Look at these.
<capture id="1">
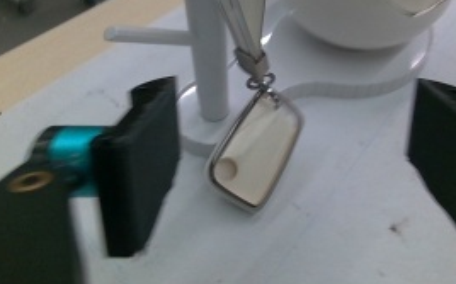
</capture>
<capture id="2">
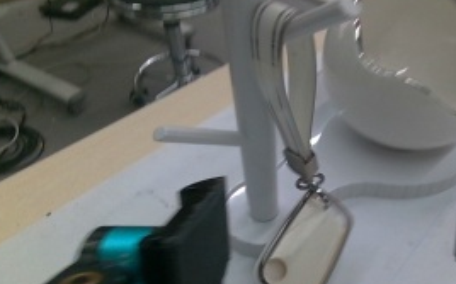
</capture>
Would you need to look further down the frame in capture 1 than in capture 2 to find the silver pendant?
No.

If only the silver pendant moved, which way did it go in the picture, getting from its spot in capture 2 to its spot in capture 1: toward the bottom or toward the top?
Toward the top.

